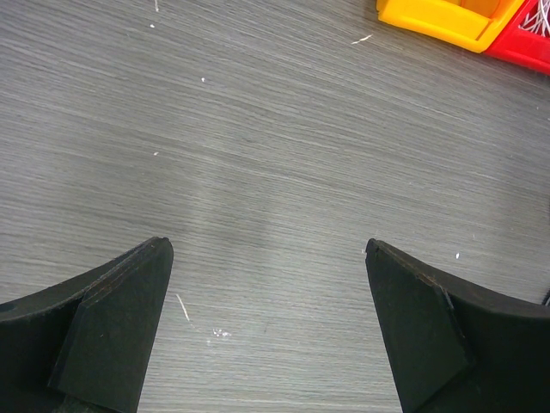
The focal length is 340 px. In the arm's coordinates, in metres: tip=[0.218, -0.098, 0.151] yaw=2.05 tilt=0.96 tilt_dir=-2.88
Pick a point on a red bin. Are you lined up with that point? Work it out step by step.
Red bin: pixel (524, 47)
Spot straight below the gripper: (220, 238)
Gap right in the picture ≈ 0.289 m
Gap up in the picture ≈ 0.183 m
Picture right, in the arm's axes = (cos(yaw), sin(yaw)) = (cos(2.05), sin(2.05)) = (-0.461, 0.887)
Picture up, in the arm's axes = (-sin(yaw), cos(yaw)) = (-0.887, -0.461)
Move = gap right × picture right + gap up × picture up = 0.289 × (-0.461, 0.887) + 0.183 × (-0.887, -0.461) = (-0.296, 0.172) m
New position = tip + move = (0.218, -0.098) + (-0.296, 0.172) = (-0.078, 0.074) m
Distance to move = √((-0.296)² + 0.172²) = 0.342 m
Lined up (within 0.02 m)? 0.342 ≥ 0.02, so no
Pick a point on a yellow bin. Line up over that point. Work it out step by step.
Yellow bin: pixel (467, 23)
Spot straight below the gripper: (220, 238)
Gap right in the picture ≈ 0.216 m
Gap up in the picture ≈ 0.194 m
Picture right, in the arm's axes = (cos(yaw), sin(yaw)) = (cos(2.05), sin(2.05)) = (-0.461, 0.887)
Picture up, in the arm's axes = (-sin(yaw), cos(yaw)) = (-0.887, -0.461)
Move = gap right × picture right + gap up × picture up = 0.216 × (-0.461, 0.887) + 0.194 × (-0.887, -0.461) = (-0.272, 0.102) m
New position = tip + move = (0.218, -0.098) + (-0.272, 0.102) = (-0.054, 0.004) m
Distance to move = √((-0.272)² + 0.102²) = 0.290 m
Lined up before the move (within 0.02 m)? 0.290 ≥ 0.02, so no
